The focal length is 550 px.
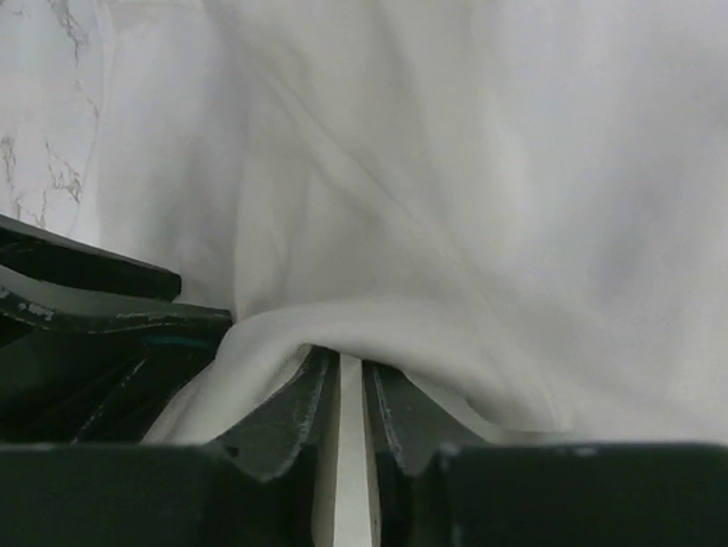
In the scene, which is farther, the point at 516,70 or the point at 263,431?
the point at 516,70

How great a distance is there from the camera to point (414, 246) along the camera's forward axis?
136 millimetres

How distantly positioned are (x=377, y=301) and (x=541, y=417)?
47 millimetres

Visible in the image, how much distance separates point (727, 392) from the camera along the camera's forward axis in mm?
110

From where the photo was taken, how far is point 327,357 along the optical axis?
12.7cm

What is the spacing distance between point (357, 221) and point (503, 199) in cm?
3.8

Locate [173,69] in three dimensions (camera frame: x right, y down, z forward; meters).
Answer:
(-0.070, -0.075, 0.198)

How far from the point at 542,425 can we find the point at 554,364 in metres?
0.014

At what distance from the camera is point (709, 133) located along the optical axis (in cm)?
11.0

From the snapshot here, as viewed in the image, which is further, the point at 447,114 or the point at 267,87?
the point at 267,87

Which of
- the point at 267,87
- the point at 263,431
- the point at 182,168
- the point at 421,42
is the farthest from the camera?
the point at 182,168

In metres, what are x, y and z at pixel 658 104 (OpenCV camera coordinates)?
(0.062, -0.036, 0.114)

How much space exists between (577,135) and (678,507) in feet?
0.347

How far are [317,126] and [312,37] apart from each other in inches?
0.96

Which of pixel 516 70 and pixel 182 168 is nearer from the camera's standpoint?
pixel 516 70

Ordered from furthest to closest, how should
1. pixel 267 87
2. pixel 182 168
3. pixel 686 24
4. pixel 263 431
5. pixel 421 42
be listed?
pixel 182 168 > pixel 267 87 > pixel 421 42 > pixel 686 24 > pixel 263 431

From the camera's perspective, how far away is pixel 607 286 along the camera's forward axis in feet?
0.394

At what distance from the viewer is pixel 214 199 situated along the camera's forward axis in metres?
0.188

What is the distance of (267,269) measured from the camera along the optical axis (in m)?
0.169

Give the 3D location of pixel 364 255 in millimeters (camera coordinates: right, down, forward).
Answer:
(0, -5, 144)

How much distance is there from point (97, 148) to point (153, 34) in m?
0.053

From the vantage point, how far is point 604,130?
120 millimetres

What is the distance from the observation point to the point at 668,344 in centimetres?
11.4
